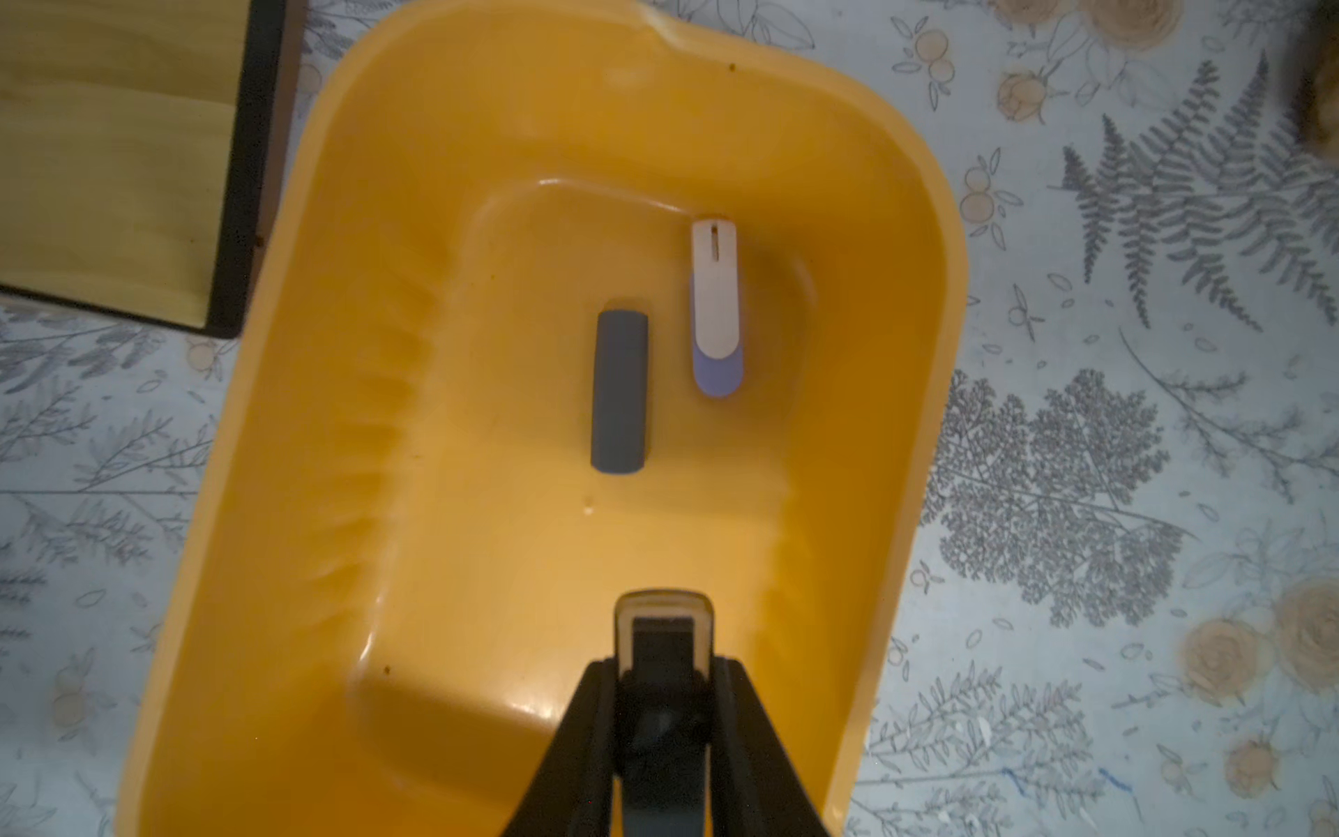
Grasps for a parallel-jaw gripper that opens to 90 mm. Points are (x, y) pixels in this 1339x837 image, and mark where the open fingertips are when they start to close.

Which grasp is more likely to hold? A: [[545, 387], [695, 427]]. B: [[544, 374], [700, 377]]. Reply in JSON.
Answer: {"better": "A", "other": "blocked"}

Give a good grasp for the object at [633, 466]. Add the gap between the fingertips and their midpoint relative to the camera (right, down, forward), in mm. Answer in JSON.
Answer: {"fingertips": [[614, 513], [634, 276]], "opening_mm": 82, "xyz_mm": [-14, -8, 173]}

